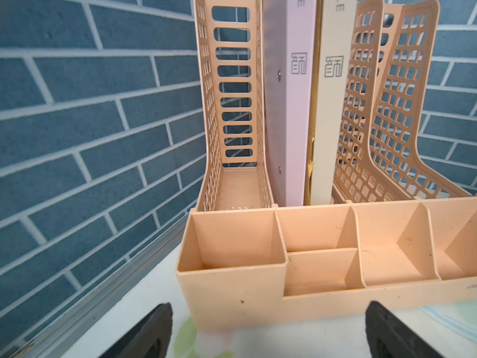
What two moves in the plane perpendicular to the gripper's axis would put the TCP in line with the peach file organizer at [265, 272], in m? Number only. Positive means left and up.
(+0.002, -0.036)
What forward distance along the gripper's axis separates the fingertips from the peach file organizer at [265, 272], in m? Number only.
0.051
